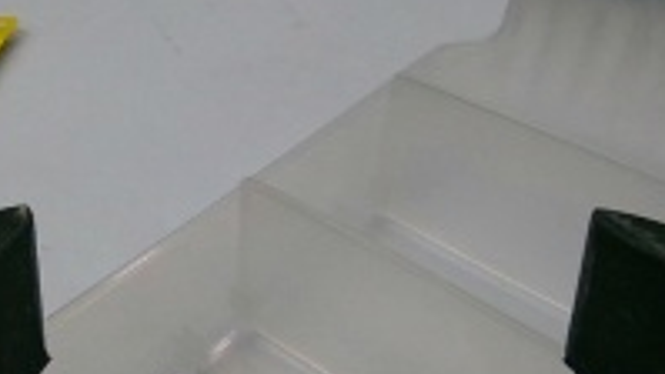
> Which one is more distant from the lens: point (566, 21) or point (623, 178)? Reply in plain English.
Between point (623, 178) and point (566, 21), the one that lies farther from the camera is point (566, 21).
> Point (108, 215) or point (583, 348), farther from camera? Reply in plain English.
Between point (108, 215) and point (583, 348), the greater distance from the camera belongs to point (108, 215).
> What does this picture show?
A see-through, divided tray sits on a pale surface between two dark gripper fingers, with a bit of something yellow at the left edge.
> Is the container located at (539, 238) nearer to the camera than point (489, 1), or the other way round? Reply in plain English.
Looking at point (489, 1) and the container located at (539, 238), what sits nearer the lens is the container located at (539, 238).
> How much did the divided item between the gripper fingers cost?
I can't tell its price from the photo.
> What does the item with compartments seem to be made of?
It seems to be made of clear plastic.
